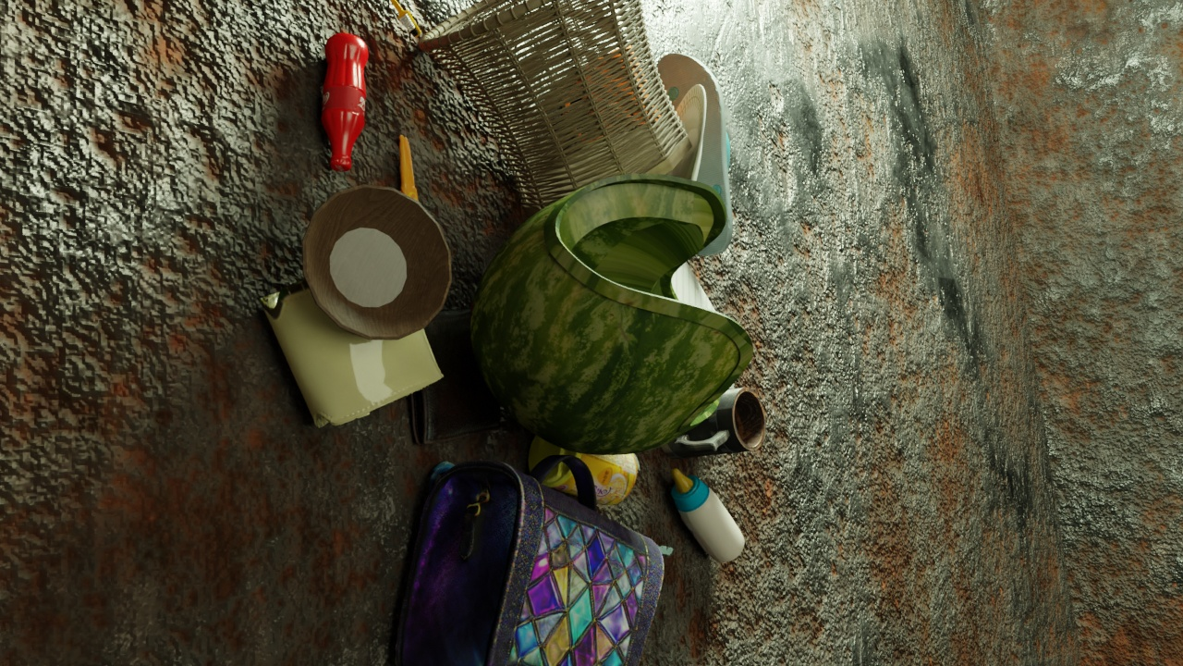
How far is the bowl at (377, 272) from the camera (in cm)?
64.0
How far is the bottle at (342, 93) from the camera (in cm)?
73.4
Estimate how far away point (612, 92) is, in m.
0.959
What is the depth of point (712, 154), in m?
1.087
